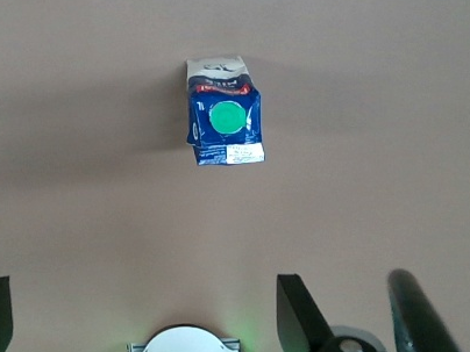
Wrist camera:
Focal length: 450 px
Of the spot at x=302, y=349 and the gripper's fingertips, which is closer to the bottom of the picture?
the spot at x=302, y=349
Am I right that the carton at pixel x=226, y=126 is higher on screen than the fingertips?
yes
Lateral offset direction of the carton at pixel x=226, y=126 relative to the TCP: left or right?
right
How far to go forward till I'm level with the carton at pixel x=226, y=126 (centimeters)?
27.3 centimeters
